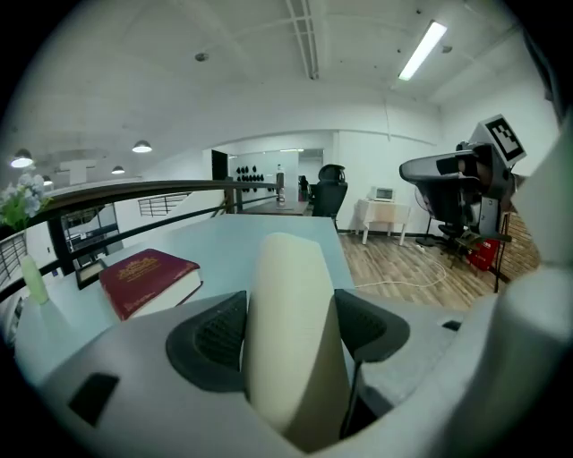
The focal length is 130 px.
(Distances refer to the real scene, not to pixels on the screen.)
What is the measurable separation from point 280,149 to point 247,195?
1.909 metres

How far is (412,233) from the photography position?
2.303 meters

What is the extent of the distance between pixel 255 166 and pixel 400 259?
4707 mm

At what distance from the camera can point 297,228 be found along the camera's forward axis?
2.030 feet

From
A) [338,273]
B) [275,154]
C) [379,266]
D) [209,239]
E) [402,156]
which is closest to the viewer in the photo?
[338,273]

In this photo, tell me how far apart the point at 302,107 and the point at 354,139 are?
3.960ft

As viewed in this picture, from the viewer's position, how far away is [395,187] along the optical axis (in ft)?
7.263

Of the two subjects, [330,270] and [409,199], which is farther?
[409,199]

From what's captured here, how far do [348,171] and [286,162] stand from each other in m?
2.434

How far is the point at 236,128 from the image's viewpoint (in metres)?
2.467

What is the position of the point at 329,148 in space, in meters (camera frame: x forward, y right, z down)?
(3.812, 1.315, -2.471)

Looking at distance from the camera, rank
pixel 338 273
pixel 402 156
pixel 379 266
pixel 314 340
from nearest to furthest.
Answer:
1. pixel 314 340
2. pixel 338 273
3. pixel 379 266
4. pixel 402 156

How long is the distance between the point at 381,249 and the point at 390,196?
0.961 meters

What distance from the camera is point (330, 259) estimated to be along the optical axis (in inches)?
13.39

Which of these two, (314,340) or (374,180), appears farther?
(374,180)

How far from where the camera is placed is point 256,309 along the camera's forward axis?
7.8 centimetres

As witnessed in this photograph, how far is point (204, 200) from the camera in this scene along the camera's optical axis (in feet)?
7.690

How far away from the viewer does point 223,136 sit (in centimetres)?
256.9

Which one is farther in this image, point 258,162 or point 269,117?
point 258,162

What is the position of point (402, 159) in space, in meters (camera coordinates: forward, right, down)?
(2.031, 2.260, -1.338)

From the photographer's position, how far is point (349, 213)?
2584 mm

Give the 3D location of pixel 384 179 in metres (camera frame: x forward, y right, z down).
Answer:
(2.237, 1.886, -0.938)

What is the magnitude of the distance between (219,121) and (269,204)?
264.7cm
